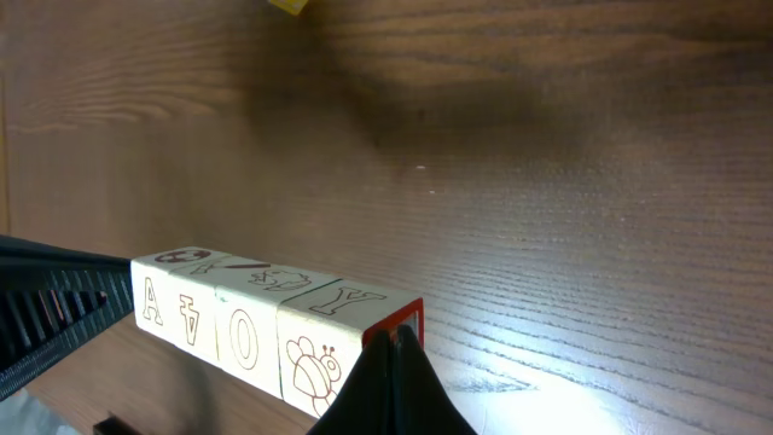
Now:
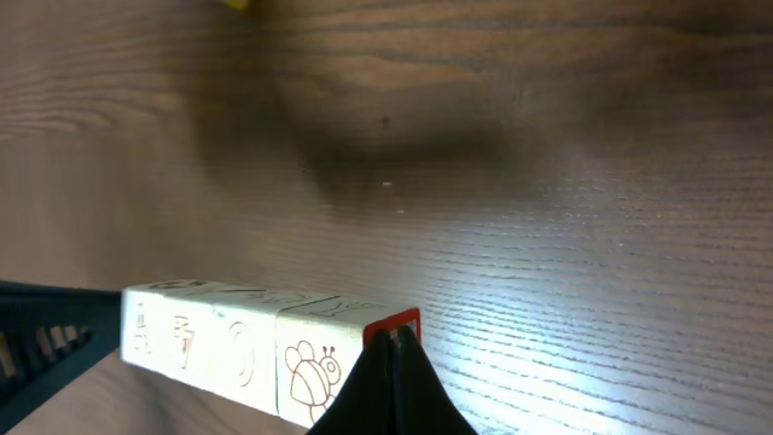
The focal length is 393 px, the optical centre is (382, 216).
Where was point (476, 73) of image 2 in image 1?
[501, 72]
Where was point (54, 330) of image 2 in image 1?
moved
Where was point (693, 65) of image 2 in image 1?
[687, 67]
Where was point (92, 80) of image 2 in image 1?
[157, 76]
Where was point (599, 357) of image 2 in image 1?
[602, 318]
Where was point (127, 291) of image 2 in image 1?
moved
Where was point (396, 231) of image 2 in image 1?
[426, 209]
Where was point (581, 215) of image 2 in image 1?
[589, 194]
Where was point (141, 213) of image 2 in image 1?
[195, 194]
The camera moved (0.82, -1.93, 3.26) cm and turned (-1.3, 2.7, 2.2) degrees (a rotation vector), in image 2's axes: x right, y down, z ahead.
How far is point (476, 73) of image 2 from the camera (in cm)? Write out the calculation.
Same point in image 1: (501, 72)
Lens distortion: small
Corrected for the turn = (501, 72) rotated by (1.3, -2.7, -2.2) degrees = (476, 60)
Disparity in y = 60 - 73 = -13 px
Pixels from centre = 60 - 216 = -156 px
Depth = (focal length * move down - pixels from centre * move ahead) / disparity = (393 * (-1.93) - (-156) * 3.26) / (-13) = (-758.49 - (-508.56)) / (-13) = -249.93 / (-13) = 19.2 cm
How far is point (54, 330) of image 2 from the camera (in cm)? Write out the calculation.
Same point in image 1: it moved, so can't triangulate
Depth ~ 15.1 cm
